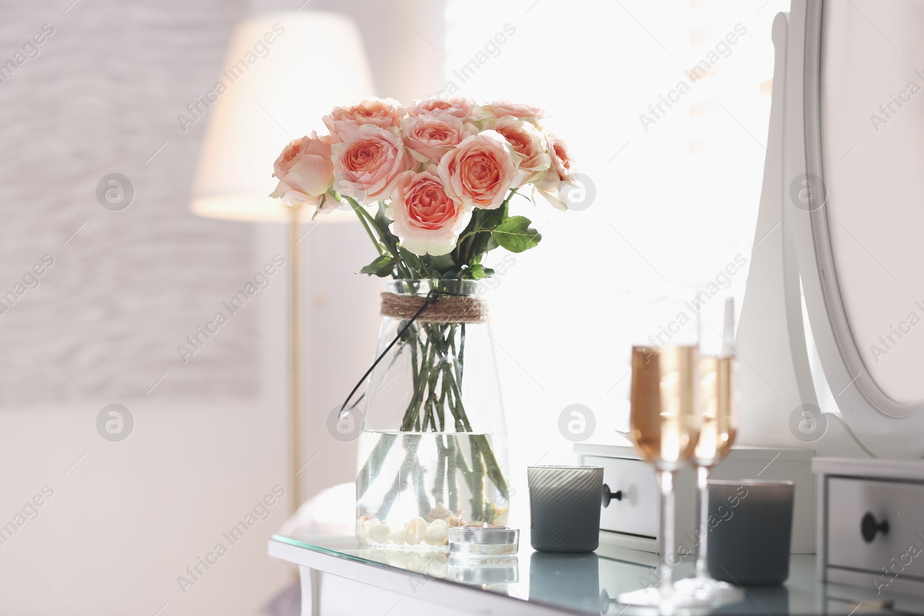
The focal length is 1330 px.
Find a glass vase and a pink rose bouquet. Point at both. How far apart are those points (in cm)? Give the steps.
Glass vase: at (432, 424), depth ~ 126.0 cm
Pink rose bouquet: at (429, 180), depth ~ 121.5 cm
Difference in the image plane ~ 22.7 cm
Depth difference = 126.0 - 121.5 = 4.5 cm
Distance = sqrt(difference in the image plane**2 + depth difference**2) = sqrt(22.7**2 + 4.5**2) = 23.1 cm
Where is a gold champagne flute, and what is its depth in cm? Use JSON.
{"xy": [664, 415], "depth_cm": 98.8}
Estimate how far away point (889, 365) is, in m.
1.20
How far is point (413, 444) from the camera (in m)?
1.25
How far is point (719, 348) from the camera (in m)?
0.99
